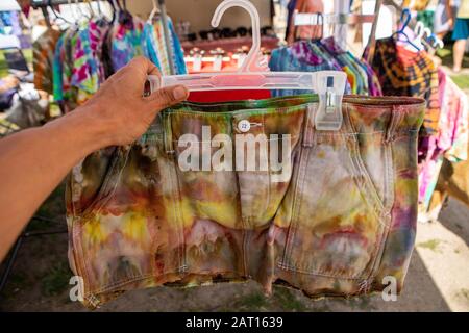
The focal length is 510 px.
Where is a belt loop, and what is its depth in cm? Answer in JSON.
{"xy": [168, 133], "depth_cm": 67.1}
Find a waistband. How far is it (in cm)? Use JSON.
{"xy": [290, 118], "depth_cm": 65.6}
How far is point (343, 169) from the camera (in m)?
0.667
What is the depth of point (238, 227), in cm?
72.5
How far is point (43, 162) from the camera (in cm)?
54.6
